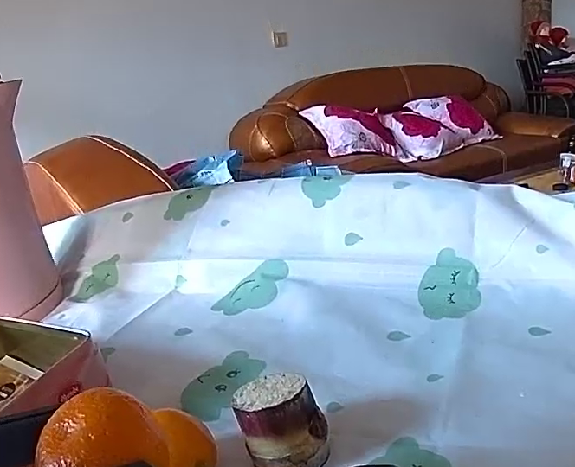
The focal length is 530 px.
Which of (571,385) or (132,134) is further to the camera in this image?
(132,134)

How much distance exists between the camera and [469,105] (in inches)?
123.29

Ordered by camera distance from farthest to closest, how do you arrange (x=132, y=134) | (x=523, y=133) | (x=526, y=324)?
1. (x=523, y=133)
2. (x=132, y=134)
3. (x=526, y=324)

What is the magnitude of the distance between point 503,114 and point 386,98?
1.00m

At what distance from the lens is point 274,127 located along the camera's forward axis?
2645 mm

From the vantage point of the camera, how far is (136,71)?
2.55 metres

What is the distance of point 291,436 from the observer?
0.21m

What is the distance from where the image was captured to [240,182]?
0.49 metres

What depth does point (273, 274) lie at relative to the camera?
1.339 ft

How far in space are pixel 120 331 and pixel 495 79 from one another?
13.744 feet

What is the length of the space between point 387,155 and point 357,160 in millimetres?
270

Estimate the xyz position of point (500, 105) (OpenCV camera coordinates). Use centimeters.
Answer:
(143.8, -96.2, 350.3)

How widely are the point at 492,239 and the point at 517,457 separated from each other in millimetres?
192

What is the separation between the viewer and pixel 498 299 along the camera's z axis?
32.9cm

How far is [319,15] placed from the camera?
305.4 cm

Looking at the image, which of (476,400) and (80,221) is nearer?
(476,400)

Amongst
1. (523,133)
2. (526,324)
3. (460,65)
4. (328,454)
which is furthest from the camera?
(460,65)

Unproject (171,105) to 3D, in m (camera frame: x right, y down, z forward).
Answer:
(-0.615, -0.681, 2.686)

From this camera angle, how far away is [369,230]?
40.1 cm

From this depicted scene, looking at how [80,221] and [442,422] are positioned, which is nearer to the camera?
[442,422]

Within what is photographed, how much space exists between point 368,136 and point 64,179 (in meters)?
1.49

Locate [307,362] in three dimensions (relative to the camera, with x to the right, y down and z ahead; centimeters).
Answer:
(1.1, 7.3, 29.7)

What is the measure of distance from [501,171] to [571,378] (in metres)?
2.62
